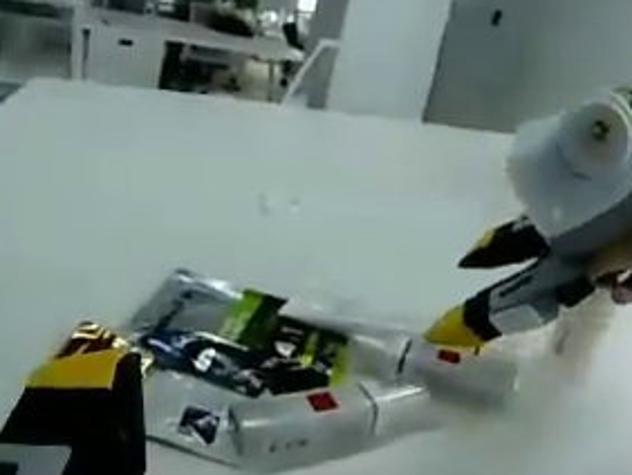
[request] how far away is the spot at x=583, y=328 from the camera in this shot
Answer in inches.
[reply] About 13.1 in.
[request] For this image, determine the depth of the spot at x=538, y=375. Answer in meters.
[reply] About 0.349 m.
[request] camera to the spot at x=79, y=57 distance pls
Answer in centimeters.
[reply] About 162.1 cm.
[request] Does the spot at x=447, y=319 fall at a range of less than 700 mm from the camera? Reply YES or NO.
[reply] YES.
